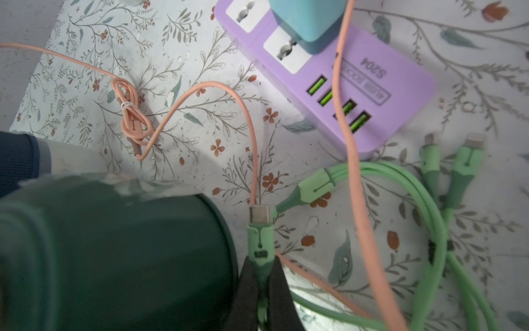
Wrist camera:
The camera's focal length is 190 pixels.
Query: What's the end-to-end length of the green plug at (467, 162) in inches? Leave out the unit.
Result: 1.6
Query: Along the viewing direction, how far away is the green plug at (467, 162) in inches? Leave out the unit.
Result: 4.0
